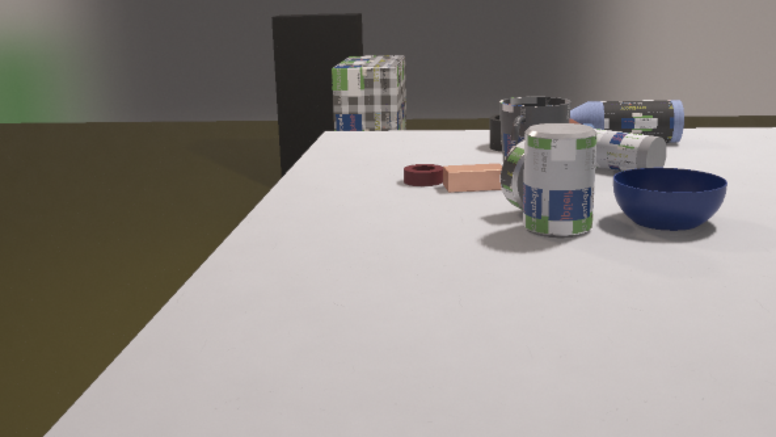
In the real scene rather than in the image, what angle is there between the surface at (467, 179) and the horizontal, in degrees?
89 deg
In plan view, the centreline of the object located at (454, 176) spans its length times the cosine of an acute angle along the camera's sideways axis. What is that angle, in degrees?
7 deg
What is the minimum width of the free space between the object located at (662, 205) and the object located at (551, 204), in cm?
3 cm
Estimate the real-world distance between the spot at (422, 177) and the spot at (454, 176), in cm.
5 cm
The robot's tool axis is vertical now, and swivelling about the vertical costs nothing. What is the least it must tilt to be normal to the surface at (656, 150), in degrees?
88 deg
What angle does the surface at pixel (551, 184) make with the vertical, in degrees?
0 deg
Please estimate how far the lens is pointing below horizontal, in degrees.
16 deg
